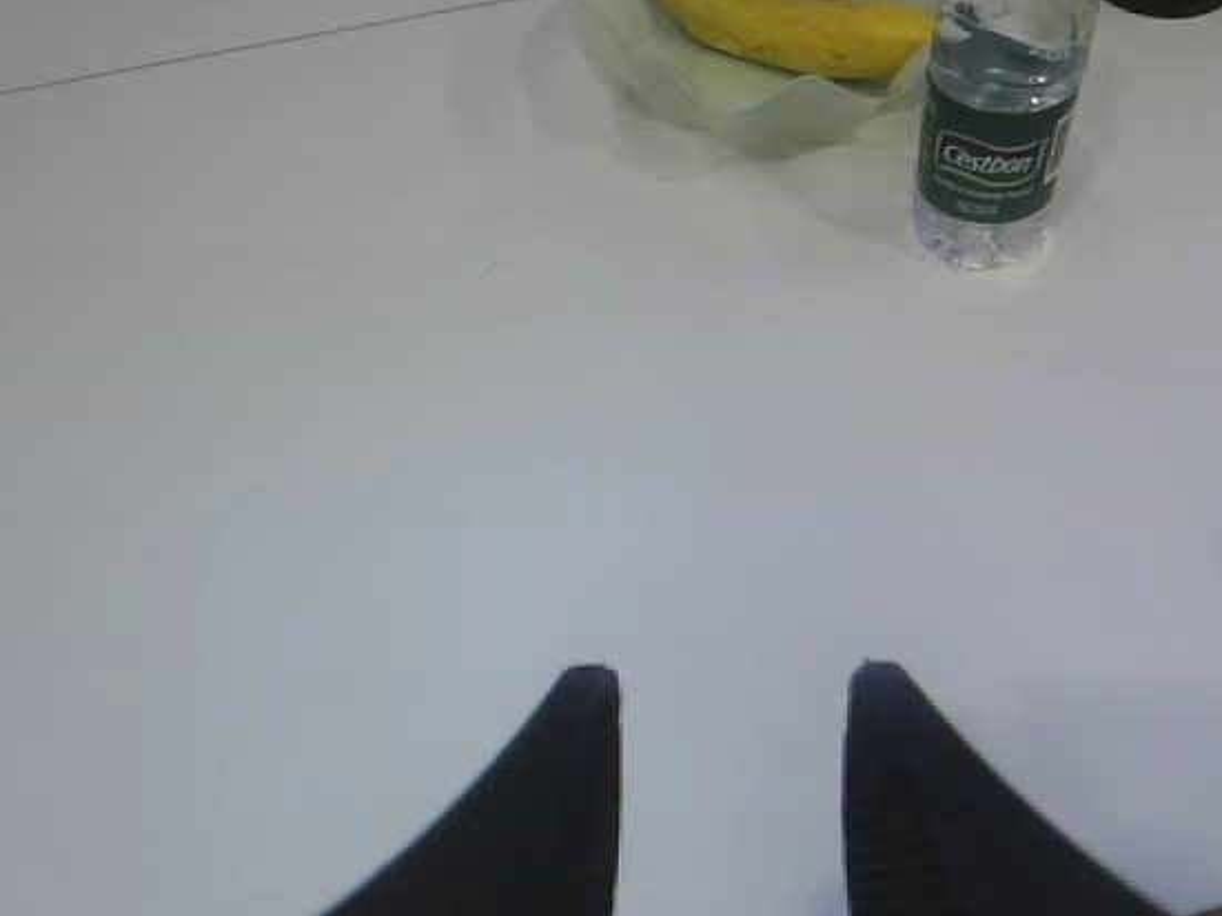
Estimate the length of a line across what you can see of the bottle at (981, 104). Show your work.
True size ~ 5.6 cm
Edges: (929, 94), (1070, 122)
Size in pixels = sqrt((1070 - 929)**2 + (122 - 94)**2) = 144 px
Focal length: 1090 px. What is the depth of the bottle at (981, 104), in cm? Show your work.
Distance = focal length * true size / size in pixels = 1090 * 5.6 / 144 = 42.4 cm
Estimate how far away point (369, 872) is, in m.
0.334
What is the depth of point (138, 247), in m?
0.527
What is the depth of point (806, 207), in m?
0.517
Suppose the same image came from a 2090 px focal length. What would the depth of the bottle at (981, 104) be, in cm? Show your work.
Distance = focal length * true size / size in pixels = 2090 * 5.6 / 144 = 81.3 cm
